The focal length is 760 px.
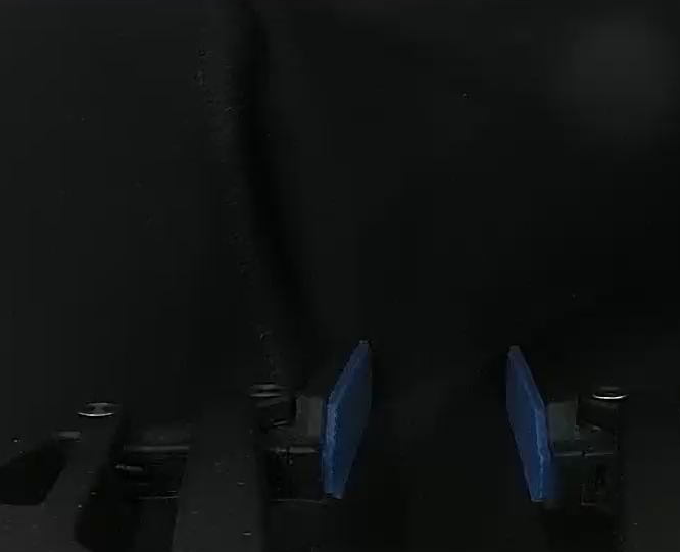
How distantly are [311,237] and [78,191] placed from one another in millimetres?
51

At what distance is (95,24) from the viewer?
0.517 feet

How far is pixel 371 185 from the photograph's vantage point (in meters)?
0.148

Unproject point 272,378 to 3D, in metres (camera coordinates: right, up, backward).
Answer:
(-0.014, -0.020, -0.143)

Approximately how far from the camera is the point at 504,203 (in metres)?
0.145

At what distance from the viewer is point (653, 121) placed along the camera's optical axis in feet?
0.468

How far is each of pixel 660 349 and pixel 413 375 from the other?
4.9 cm

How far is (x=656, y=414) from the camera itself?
0.287 ft

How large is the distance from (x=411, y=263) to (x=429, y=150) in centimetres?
2.5

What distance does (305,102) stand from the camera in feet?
0.503

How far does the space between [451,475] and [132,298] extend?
0.072 m

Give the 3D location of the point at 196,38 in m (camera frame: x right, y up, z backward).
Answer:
(-0.033, 0.051, -0.155)

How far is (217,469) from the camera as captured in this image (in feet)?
0.272

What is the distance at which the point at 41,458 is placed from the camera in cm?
8.9

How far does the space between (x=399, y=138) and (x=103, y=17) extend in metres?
0.075

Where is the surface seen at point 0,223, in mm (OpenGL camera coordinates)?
(-74, 9, -147)

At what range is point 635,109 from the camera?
14.3 centimetres

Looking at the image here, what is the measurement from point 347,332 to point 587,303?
47 millimetres
